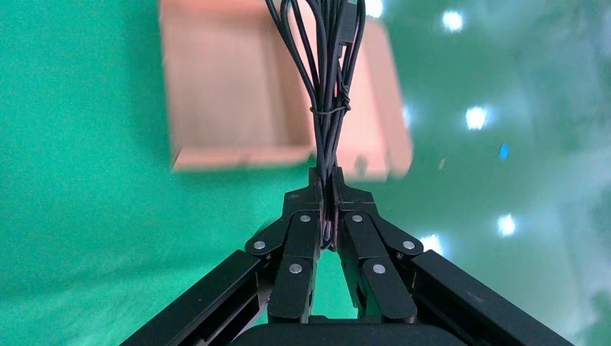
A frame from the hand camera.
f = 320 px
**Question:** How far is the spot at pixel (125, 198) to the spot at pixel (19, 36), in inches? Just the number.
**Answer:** 8.2

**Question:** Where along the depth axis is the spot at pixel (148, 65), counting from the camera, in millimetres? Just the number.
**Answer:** 400

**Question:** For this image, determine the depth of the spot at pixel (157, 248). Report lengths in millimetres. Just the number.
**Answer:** 367

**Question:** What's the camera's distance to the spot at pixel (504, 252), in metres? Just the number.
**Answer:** 0.658

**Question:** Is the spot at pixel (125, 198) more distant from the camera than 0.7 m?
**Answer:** no

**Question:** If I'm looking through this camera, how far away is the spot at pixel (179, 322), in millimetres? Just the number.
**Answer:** 73

